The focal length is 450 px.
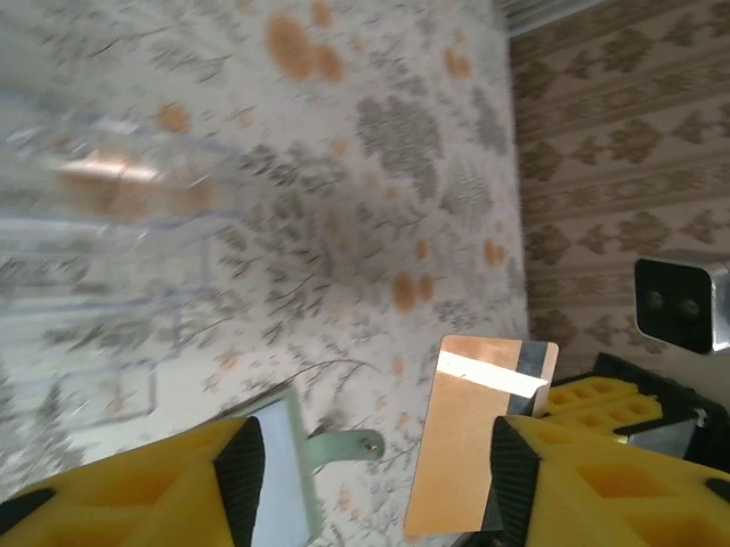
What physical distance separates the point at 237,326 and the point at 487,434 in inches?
6.06

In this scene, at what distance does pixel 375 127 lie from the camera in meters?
0.39

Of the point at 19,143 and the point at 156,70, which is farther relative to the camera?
the point at 156,70

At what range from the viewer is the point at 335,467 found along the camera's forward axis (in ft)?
1.04

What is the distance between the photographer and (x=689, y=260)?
195 millimetres

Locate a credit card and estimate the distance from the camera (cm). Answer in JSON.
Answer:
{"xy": [468, 445], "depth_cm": 17.7}

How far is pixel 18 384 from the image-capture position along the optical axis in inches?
6.94

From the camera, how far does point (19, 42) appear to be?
0.19 meters

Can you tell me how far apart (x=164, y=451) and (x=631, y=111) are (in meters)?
0.78

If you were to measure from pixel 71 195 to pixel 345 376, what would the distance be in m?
0.21

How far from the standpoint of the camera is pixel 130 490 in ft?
0.23

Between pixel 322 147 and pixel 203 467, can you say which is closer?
pixel 203 467

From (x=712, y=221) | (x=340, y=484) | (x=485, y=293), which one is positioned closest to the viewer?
(x=340, y=484)

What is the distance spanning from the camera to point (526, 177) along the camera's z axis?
0.76 m

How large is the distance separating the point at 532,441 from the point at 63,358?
0.20 meters

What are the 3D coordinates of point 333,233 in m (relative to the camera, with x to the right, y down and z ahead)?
(-0.027, -0.031, 0.337)

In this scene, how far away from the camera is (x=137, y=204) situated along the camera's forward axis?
220mm

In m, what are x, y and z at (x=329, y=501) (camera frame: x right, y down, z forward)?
(-0.028, 0.160, 0.310)
